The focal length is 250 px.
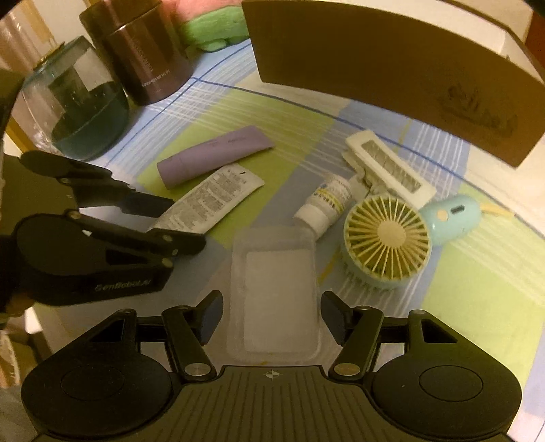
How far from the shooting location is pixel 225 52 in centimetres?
34.3

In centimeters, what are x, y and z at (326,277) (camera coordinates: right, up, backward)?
(4.0, -3.1, -18.0)

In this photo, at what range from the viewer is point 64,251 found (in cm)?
8.5

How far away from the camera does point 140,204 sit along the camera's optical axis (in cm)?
18.7

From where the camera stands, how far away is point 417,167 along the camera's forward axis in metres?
0.208

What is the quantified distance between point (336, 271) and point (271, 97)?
0.218 m

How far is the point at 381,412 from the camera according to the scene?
0.136 feet

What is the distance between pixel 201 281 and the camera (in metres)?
0.193

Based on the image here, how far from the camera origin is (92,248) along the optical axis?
9.7 cm

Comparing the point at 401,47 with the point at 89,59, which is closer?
the point at 401,47

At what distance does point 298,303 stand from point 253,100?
0.239m

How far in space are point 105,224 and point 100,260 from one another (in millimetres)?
30

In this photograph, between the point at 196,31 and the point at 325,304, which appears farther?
the point at 196,31

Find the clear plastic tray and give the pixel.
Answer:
[272, 296]

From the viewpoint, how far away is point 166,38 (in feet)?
0.814

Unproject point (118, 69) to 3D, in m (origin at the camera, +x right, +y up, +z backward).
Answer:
(-0.214, 0.231, -0.251)

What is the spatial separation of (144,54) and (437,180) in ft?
1.235

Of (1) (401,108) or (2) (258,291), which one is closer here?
(2) (258,291)
